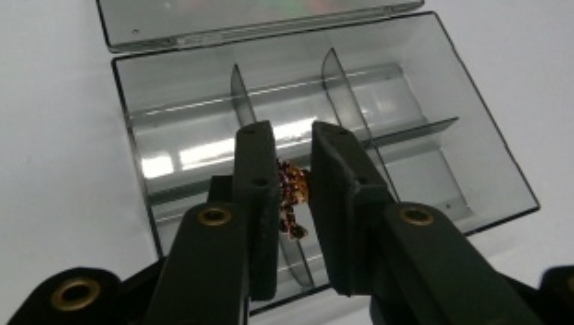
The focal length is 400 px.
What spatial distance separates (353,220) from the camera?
0.083 metres

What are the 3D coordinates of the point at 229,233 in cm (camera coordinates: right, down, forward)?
(-1.0, 1.2, 7.0)

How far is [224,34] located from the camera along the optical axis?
0.192m

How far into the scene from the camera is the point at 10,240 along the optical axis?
0.178m

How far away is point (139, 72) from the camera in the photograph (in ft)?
0.620

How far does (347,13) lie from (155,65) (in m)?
0.105

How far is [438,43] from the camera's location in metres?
0.234

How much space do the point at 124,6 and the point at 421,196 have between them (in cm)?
19.7

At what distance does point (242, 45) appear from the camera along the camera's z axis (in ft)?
0.655

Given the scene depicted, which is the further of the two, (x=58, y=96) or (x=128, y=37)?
(x=58, y=96)

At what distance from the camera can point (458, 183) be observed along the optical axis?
0.249 meters

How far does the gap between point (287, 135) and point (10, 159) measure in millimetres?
144

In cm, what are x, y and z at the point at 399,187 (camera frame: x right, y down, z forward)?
(6.6, 1.4, 23.9)

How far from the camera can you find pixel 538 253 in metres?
0.251

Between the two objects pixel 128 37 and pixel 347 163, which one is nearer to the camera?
pixel 347 163

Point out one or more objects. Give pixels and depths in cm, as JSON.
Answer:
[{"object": "compartment box", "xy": [427, 98], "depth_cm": 25.5}]

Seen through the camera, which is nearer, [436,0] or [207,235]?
[207,235]

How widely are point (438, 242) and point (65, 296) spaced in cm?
6.0
